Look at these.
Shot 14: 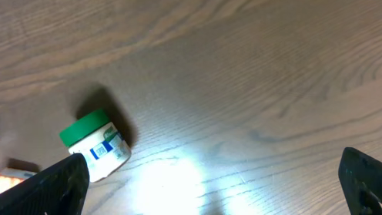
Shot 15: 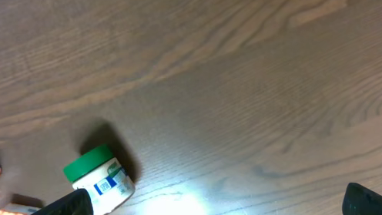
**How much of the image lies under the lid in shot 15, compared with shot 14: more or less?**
less

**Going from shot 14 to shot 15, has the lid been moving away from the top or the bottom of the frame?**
the top

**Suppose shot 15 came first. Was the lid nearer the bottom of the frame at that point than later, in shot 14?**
yes

